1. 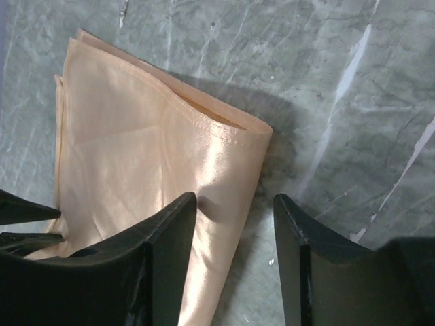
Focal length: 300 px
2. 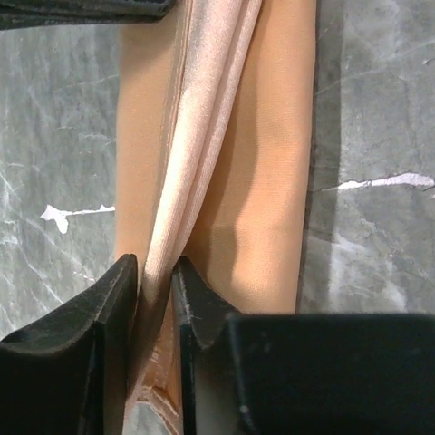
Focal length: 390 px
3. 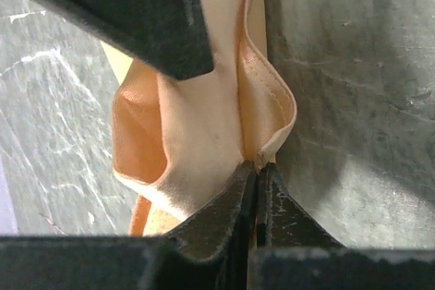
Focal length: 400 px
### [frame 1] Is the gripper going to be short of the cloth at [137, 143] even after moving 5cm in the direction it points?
yes

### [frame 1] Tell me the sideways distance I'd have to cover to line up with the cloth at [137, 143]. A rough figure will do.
8cm left.

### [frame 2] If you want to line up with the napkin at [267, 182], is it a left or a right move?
Right!

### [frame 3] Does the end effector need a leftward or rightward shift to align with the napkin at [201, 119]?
The answer is left.

